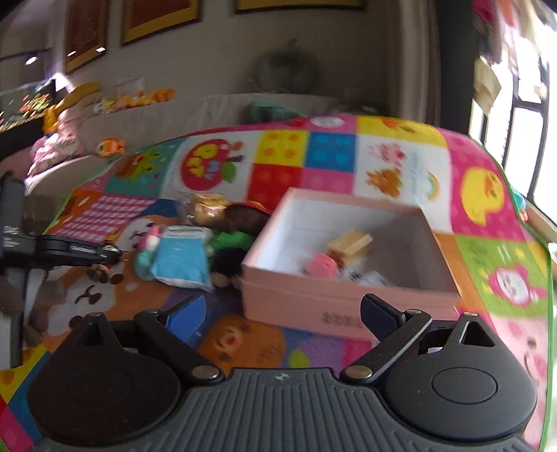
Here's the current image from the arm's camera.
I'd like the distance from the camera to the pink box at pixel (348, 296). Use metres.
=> 0.198
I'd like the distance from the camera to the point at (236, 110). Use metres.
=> 1.073
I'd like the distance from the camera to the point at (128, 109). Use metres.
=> 1.241
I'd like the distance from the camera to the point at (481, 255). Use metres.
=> 0.348
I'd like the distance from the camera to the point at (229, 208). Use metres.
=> 0.328
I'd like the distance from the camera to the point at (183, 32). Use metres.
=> 1.109
